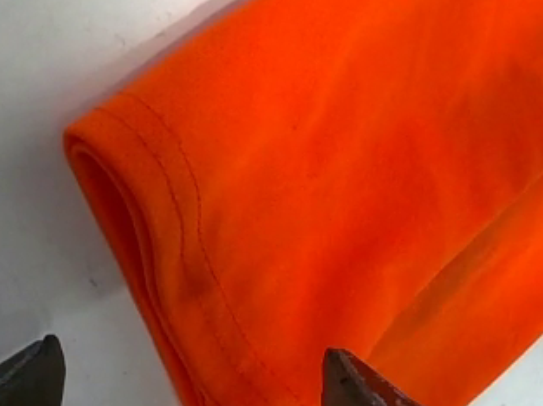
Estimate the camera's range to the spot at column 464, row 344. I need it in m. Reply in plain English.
The spot at column 464, row 344 is at a depth of 0.29 m.
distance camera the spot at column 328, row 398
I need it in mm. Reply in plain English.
In this image, the depth of the spot at column 328, row 398 is roughly 140 mm.
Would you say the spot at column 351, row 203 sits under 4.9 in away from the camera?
no
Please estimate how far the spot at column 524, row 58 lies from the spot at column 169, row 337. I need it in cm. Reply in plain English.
The distance separating the spot at column 524, row 58 and the spot at column 169, row 337 is roughly 15 cm.
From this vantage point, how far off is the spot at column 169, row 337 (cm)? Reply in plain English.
In this image, the depth of the spot at column 169, row 337 is roughly 17 cm.
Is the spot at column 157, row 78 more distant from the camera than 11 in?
no
